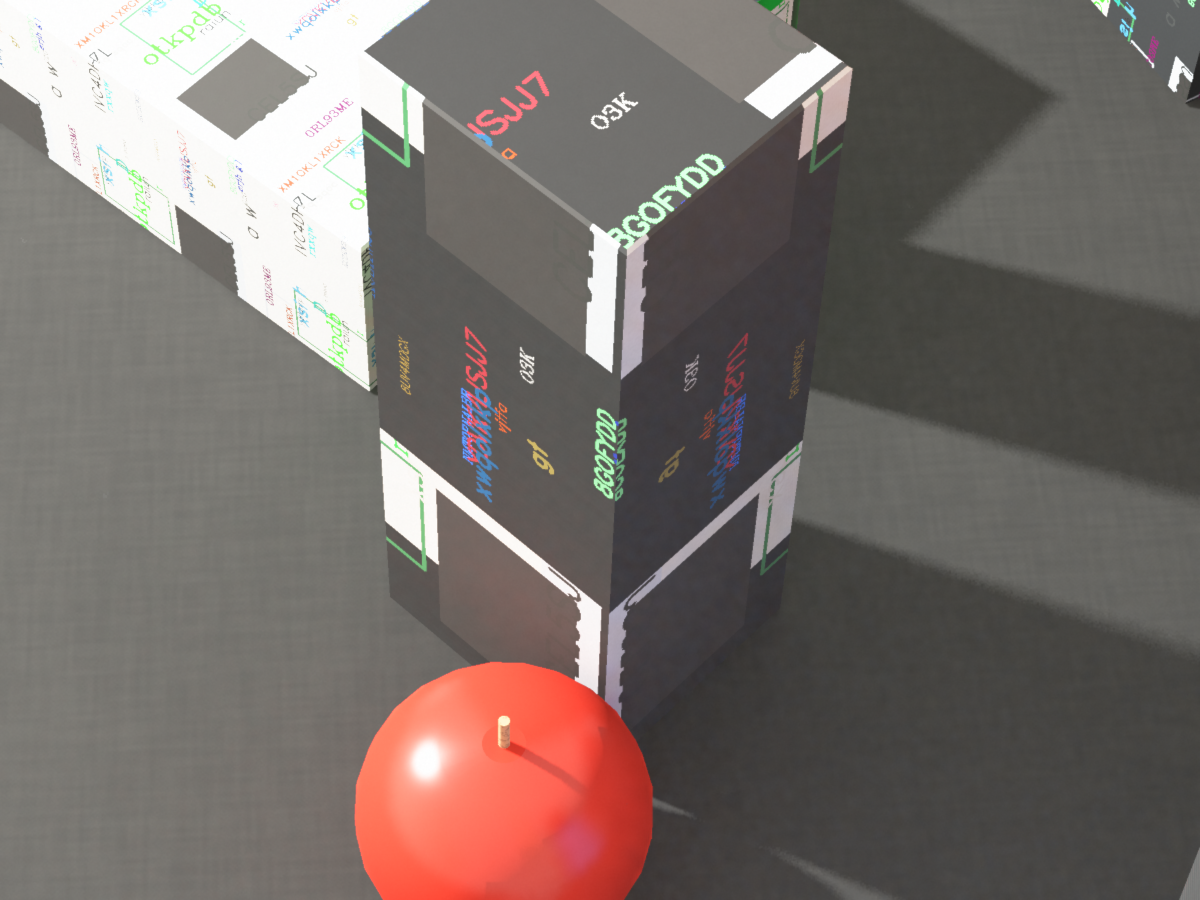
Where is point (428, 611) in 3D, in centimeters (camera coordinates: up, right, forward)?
(-4.0, -4.2, 77.7)

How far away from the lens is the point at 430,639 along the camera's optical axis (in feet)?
2.57

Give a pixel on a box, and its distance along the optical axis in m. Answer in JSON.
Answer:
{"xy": [596, 324], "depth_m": 0.621}

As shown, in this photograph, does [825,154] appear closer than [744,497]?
Yes

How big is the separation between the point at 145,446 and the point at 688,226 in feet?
0.82

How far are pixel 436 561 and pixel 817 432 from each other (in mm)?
122

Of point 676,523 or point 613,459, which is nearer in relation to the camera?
point 613,459

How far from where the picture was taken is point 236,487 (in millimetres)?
808

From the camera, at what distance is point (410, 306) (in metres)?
0.68

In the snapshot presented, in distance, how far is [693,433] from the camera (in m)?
0.68

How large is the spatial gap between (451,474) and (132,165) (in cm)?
16.9

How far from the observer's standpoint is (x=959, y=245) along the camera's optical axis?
85.8 centimetres

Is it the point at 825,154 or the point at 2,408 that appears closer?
the point at 825,154

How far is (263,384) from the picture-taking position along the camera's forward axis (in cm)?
82.6

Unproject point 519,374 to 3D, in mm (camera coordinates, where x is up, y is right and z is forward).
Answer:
(16, -17, 659)

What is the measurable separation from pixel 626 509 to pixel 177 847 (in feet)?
0.51

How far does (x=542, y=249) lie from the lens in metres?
0.62

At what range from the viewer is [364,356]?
2.668 ft
